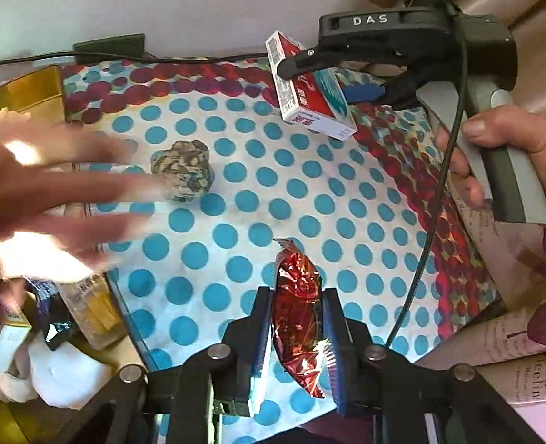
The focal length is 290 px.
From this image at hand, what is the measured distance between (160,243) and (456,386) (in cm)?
24.3

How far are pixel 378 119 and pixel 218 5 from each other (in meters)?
0.300

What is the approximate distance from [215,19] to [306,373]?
41.3cm

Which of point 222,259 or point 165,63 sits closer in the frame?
point 222,259

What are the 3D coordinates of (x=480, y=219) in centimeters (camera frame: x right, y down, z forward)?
(31.8, -0.1, 37.1)

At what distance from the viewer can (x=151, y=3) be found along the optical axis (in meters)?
0.267

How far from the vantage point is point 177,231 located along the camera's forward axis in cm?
25.8

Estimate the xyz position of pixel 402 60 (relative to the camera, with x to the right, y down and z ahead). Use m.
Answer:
(0.082, -0.106, 0.156)

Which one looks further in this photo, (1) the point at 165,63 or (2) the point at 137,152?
(1) the point at 165,63

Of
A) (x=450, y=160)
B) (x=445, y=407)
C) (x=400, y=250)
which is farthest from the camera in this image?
(x=400, y=250)

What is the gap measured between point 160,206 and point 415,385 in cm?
25.2

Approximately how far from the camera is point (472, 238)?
0.390 meters

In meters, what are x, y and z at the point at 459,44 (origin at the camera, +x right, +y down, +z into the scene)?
(0.104, -0.102, 0.120)

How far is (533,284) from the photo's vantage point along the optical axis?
317 millimetres

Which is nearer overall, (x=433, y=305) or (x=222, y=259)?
(x=222, y=259)

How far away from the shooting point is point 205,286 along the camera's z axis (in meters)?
0.247

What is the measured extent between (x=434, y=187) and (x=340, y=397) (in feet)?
1.396

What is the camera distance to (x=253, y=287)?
260mm

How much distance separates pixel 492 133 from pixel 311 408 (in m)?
0.258

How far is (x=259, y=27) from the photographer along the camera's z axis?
362 mm

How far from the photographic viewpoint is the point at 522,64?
0.265 metres

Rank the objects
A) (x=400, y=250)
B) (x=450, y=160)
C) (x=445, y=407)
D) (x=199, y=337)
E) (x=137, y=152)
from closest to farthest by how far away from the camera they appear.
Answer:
(x=445, y=407)
(x=450, y=160)
(x=199, y=337)
(x=137, y=152)
(x=400, y=250)

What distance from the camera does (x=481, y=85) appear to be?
0.128 meters
